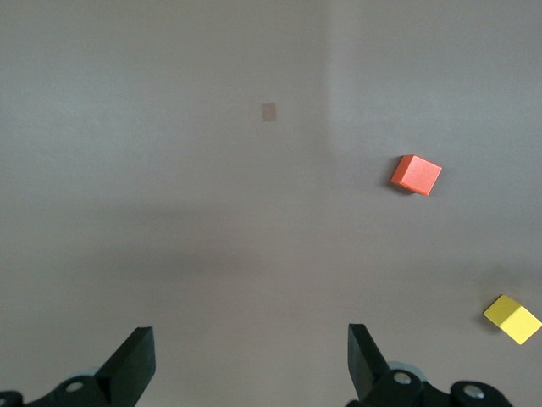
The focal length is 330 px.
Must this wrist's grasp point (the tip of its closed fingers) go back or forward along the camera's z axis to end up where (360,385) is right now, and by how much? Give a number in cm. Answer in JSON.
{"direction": "back", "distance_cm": 3.6}

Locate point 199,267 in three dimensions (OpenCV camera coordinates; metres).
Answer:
(-0.133, 0.108, 0.588)

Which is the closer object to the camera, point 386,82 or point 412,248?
point 386,82

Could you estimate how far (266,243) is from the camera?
0.576m

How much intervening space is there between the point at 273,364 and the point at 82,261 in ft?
1.310

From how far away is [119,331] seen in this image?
2.016 feet

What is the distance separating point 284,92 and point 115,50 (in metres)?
0.290

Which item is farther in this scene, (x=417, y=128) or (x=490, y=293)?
(x=490, y=293)

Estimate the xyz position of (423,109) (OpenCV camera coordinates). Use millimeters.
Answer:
(244, -158, 531)

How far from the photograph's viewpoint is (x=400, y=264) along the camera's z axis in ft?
1.870

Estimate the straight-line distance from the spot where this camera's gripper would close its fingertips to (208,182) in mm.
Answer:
426

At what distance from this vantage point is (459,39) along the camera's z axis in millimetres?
512

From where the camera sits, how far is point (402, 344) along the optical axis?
59.2cm

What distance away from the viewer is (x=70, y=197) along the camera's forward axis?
1.903 ft

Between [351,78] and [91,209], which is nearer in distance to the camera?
[351,78]

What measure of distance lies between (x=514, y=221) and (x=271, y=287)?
43.0cm

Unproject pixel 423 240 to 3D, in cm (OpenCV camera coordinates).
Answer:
(25.8, 5.7, 56.2)

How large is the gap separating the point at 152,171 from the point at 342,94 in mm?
346

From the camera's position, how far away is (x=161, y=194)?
0.572 meters

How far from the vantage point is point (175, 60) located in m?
0.537

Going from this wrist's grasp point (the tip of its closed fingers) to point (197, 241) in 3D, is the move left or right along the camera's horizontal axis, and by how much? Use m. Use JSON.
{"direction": "left", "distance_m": 0.124}

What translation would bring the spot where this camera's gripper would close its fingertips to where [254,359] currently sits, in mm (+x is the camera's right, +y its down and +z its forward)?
(-26, 222, 446)

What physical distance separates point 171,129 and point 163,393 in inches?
19.63

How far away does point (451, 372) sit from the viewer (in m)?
0.596

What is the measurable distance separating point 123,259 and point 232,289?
206 millimetres
